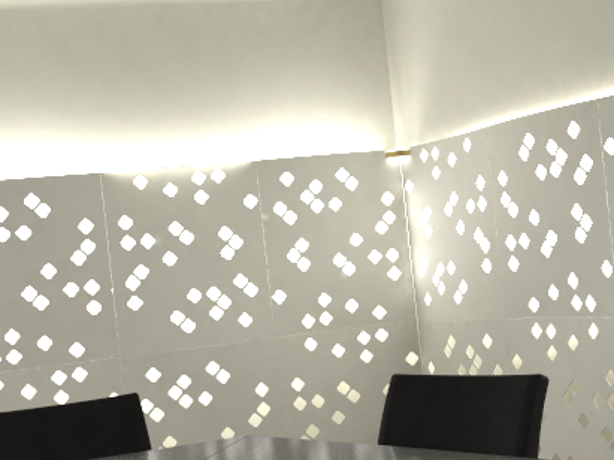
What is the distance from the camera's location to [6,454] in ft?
9.57

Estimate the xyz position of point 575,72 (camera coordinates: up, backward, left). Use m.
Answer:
(0.49, -4.25, -0.83)

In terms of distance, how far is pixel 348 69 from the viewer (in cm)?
522

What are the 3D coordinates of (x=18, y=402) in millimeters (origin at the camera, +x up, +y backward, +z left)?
(-591, -4452, 987)

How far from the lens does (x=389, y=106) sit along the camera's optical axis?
5.28m

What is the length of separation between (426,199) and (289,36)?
32.2 inches

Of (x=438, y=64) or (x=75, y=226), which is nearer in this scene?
(x=75, y=226)

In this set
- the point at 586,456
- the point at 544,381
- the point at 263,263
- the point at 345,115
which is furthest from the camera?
the point at 345,115

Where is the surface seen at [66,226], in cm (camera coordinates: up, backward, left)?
(1, -454, 83)

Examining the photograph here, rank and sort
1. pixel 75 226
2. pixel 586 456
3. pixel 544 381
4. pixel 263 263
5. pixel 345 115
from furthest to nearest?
pixel 345 115 → pixel 263 263 → pixel 75 226 → pixel 586 456 → pixel 544 381

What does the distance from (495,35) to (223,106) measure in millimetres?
1033

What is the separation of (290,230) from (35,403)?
114cm

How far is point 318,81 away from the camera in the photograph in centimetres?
516

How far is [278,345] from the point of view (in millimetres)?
4863

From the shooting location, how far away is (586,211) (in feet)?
13.6

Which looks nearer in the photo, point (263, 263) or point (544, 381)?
point (544, 381)

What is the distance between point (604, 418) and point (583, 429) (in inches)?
4.5

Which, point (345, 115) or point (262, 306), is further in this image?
point (345, 115)

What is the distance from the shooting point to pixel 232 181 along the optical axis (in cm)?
484

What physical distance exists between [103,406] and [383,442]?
67 cm

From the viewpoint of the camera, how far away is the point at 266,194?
4.88 m

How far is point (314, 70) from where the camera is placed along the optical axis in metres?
5.16

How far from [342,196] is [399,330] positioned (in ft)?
1.84
